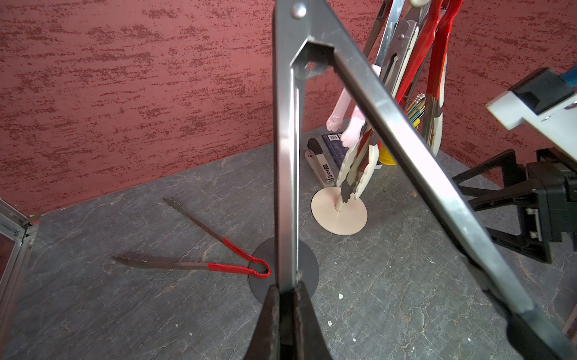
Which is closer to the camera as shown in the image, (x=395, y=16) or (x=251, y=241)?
(x=395, y=16)

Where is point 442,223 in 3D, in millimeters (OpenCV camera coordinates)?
(63, 17, 81)

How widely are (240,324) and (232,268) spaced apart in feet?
0.287

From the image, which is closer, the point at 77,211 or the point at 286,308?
the point at 286,308

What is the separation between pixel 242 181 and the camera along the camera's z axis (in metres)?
0.569

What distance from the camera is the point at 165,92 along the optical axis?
0.465 meters

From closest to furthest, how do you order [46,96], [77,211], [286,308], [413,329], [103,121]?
[286,308] < [413,329] < [46,96] < [103,121] < [77,211]

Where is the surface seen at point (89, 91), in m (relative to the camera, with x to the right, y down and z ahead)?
(-0.393, -0.163, 0.403)

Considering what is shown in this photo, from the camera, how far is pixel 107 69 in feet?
1.298

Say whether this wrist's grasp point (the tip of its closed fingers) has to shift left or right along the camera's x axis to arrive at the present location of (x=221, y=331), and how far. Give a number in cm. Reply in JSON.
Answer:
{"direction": "left", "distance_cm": 10.9}

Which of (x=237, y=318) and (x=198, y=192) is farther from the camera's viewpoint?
(x=198, y=192)

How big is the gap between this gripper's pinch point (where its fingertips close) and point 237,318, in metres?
0.323

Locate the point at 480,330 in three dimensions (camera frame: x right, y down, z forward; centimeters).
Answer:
(34.1, 24.9, 35.4)

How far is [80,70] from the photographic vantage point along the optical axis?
0.379 metres

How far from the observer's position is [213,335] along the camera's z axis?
0.333 meters

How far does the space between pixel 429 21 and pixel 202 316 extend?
1.660 feet

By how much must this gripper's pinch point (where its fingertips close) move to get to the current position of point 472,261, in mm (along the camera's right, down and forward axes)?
(74, -20, -15)

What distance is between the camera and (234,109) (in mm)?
570

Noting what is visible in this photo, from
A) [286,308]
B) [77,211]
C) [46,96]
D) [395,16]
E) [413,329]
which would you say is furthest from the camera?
[77,211]

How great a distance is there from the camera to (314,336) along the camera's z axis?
0.064 metres

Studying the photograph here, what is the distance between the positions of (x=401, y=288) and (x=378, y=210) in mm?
178

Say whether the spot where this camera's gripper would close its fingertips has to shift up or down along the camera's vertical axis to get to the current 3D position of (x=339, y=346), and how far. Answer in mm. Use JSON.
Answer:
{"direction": "down", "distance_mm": 207}

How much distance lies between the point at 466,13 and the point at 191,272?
0.959m

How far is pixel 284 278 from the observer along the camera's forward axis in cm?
8.5

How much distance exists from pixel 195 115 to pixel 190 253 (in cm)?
32.0

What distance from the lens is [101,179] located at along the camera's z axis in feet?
1.701
